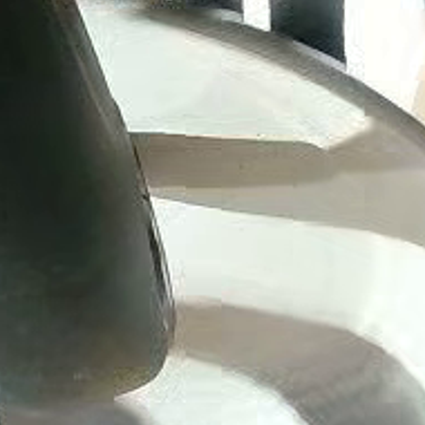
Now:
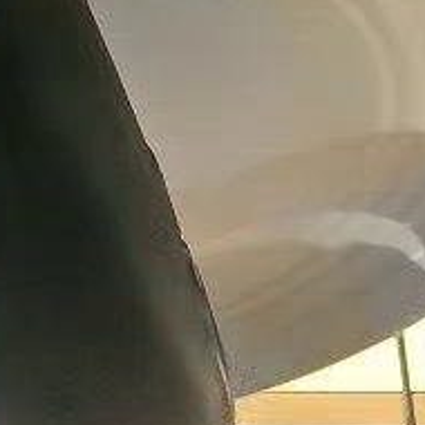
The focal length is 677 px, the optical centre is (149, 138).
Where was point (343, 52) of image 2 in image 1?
hidden
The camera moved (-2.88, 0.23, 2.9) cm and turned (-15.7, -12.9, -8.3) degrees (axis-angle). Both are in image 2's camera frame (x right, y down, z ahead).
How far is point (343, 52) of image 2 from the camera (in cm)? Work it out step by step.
Same point in image 1: hidden, so can't triangulate
Depth by eye ≈ 13.2 cm
